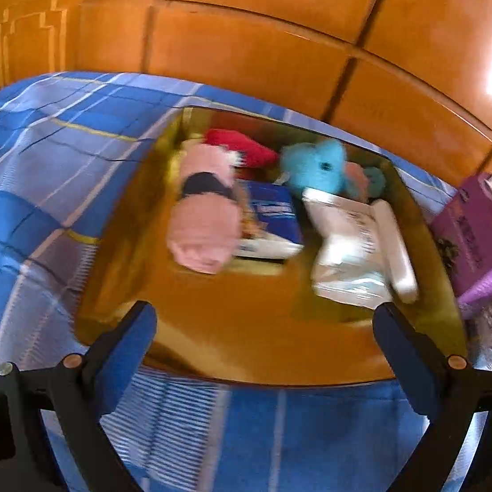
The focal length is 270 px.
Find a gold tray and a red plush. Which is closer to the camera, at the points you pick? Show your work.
Gold tray: pixel (249, 350), depth ~ 17.6 cm
Red plush: pixel (240, 142), depth ~ 29.1 cm
Compare the depths: 17.6 < 29.1
Answer: gold tray
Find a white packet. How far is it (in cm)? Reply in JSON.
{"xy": [349, 252], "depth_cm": 22.5}
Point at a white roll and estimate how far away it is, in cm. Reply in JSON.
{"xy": [395, 248], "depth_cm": 22.5}
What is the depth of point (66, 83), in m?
0.38
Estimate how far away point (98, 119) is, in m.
0.32
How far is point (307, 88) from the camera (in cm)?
45.8
